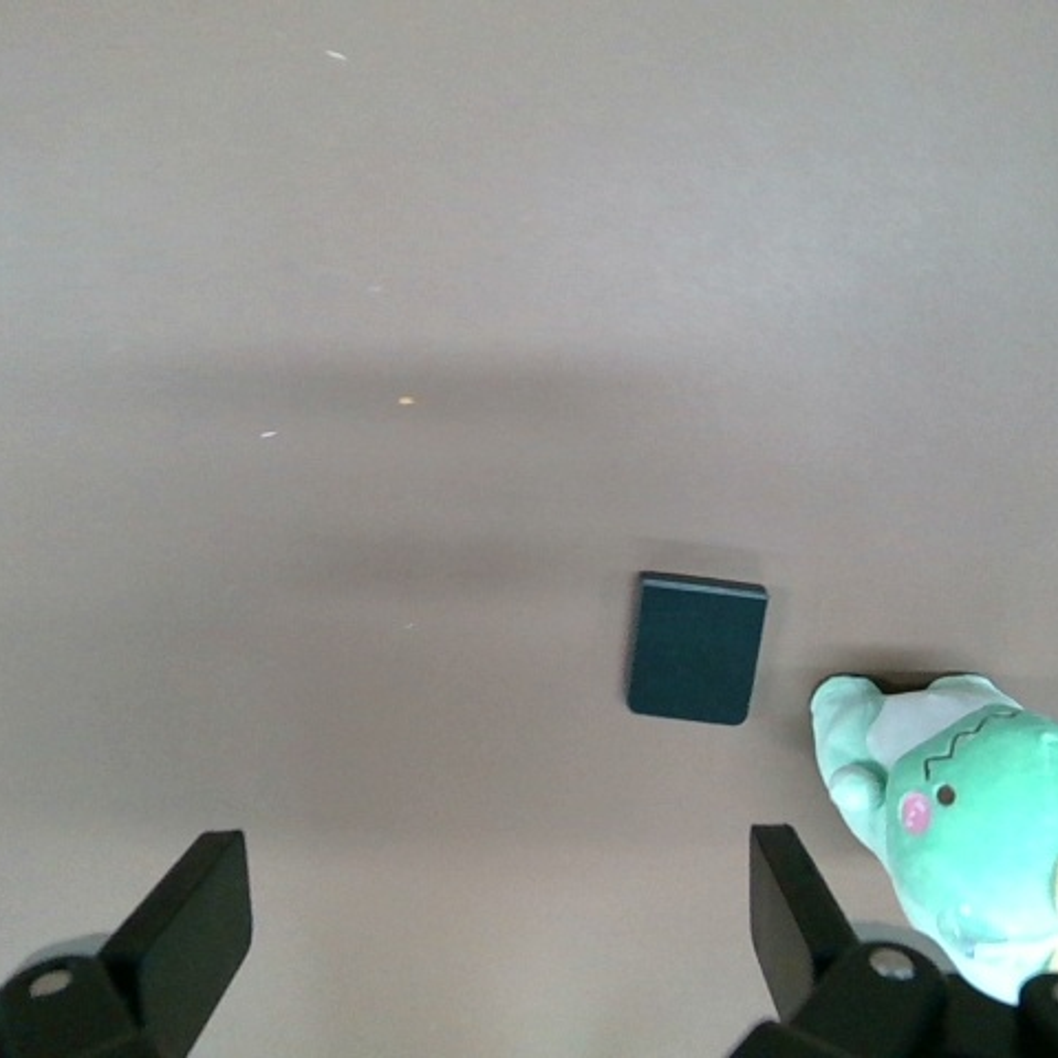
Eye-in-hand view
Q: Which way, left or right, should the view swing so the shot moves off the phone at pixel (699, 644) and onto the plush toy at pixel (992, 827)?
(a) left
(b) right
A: (b)
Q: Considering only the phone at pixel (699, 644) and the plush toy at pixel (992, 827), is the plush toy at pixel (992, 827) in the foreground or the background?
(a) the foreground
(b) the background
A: (a)
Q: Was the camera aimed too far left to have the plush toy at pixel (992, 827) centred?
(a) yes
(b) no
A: (a)
